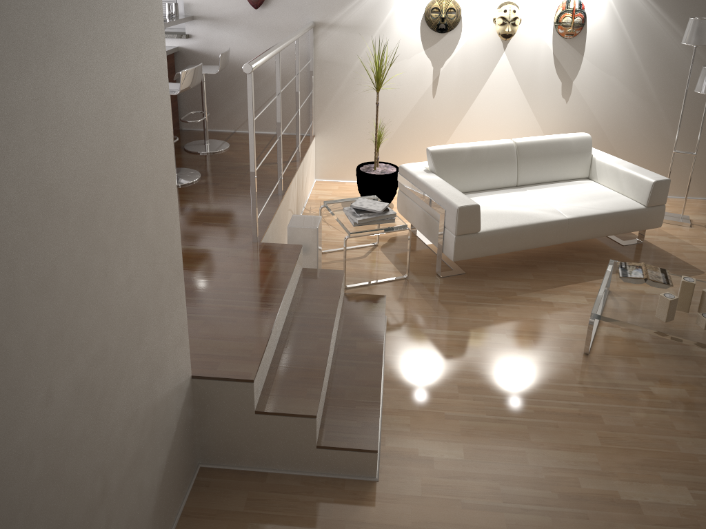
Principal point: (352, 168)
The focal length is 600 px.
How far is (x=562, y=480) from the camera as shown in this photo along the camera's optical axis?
98.7 inches

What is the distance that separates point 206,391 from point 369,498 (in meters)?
0.78

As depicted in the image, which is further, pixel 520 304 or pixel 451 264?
pixel 451 264

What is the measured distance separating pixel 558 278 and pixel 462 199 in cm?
91

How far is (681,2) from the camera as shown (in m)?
5.06

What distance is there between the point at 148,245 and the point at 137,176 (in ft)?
0.80

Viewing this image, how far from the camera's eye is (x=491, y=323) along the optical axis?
3.59 metres

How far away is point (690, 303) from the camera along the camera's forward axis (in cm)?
326

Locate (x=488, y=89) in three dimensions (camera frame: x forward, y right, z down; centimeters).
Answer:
(543, 122, -70)

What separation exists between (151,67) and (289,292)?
1.63 metres

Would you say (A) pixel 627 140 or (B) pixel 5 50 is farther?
(A) pixel 627 140

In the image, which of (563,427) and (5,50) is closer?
(5,50)

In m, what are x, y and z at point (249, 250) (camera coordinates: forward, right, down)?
(3.43, -0.59, 0.47)

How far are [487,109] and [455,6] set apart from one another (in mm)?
974

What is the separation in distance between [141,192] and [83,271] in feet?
1.23

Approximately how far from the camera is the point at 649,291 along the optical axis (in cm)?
350

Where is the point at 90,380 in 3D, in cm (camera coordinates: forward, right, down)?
(158, -69, 56)

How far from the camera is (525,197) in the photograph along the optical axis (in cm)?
444

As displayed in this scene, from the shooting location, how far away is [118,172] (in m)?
1.68

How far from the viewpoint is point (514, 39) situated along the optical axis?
5.27 metres

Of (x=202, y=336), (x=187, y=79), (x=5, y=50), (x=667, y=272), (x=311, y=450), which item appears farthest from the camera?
(x=187, y=79)

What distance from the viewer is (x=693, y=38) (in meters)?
4.58

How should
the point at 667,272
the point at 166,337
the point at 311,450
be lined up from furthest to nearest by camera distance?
the point at 667,272 > the point at 311,450 > the point at 166,337
